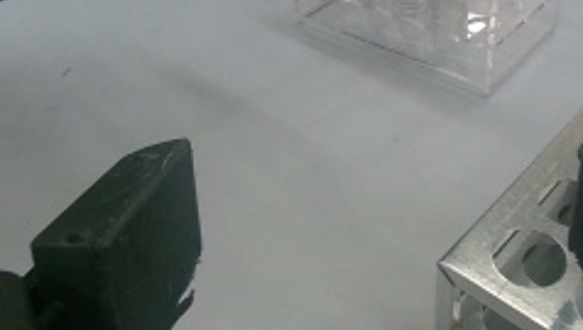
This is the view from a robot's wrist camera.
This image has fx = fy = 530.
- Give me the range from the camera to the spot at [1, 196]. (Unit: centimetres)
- 29.6 cm.
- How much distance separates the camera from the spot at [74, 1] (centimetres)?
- 45.2 cm.
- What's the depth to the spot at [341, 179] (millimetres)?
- 265 mm.
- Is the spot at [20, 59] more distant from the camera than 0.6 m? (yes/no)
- No.
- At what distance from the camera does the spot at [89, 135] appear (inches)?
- 12.7 in.
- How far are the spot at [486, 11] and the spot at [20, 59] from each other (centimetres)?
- 31.7 cm.
